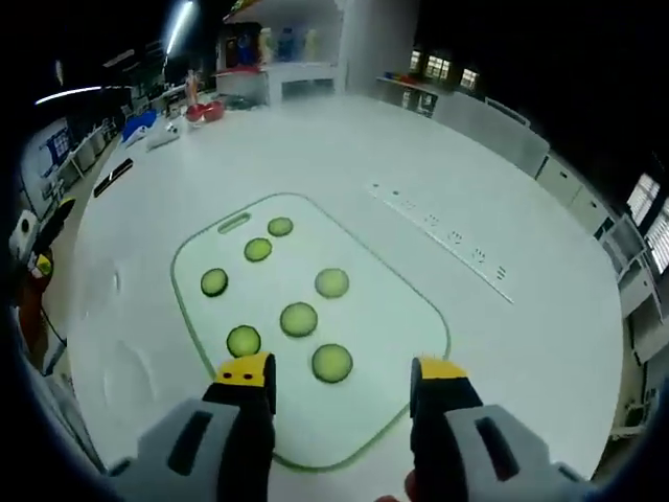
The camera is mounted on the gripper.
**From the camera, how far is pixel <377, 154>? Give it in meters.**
The depth is 0.409 m.

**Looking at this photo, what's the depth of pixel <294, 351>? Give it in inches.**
That's 6.5 in.

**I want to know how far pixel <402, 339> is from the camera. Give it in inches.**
7.1 in.

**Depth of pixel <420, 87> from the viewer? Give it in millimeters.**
Looks like 1751 mm.

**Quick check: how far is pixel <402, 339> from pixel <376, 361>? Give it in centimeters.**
Somewhere around 3.1 cm.

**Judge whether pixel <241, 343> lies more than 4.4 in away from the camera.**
Yes

